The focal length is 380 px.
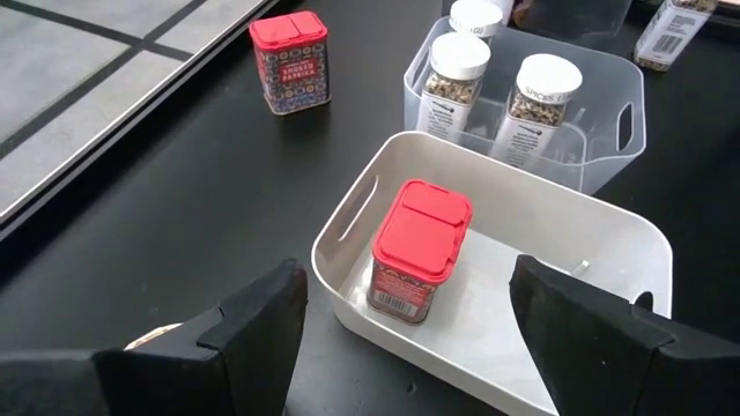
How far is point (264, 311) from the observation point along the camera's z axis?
73mm

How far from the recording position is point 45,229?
1.006ft

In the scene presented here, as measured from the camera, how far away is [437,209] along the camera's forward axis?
9.11 inches

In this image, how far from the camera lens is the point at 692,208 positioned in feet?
1.16

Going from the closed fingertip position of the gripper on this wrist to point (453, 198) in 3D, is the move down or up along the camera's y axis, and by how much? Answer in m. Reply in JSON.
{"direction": "up", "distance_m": 0.027}

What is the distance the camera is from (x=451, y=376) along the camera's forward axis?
0.23 metres

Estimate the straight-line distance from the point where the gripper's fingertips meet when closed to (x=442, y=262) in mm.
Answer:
106

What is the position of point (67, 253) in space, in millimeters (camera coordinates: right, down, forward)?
(-245, 34, 296)

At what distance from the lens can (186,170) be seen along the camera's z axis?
350 mm

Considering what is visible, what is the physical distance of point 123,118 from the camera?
361 mm

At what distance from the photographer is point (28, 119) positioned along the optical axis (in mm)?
1362

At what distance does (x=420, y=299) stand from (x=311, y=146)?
206 mm

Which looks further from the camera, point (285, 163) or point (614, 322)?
point (285, 163)

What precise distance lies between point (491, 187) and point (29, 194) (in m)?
0.37

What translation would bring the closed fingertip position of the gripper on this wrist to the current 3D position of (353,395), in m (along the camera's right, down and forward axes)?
(-0.024, 0.104, 0.139)

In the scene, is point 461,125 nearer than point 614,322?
No

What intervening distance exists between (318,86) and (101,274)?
25.8 centimetres

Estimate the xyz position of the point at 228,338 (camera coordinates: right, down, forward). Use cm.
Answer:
(-2.4, 2.1, 6.2)

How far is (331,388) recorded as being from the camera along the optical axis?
0.25m

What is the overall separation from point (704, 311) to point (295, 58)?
40.9 cm

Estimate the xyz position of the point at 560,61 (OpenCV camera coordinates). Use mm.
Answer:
(144, -115, 286)

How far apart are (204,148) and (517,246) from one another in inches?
12.06

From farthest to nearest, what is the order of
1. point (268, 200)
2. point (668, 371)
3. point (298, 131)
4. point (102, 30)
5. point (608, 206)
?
point (102, 30) > point (298, 131) > point (268, 200) > point (608, 206) > point (668, 371)

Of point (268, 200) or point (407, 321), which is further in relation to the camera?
point (268, 200)

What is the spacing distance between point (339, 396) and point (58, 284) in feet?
0.75

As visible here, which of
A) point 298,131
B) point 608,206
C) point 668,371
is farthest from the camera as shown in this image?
point 298,131

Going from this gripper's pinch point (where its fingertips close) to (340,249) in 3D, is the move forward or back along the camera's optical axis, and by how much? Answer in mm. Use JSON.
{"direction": "forward", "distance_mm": 150}
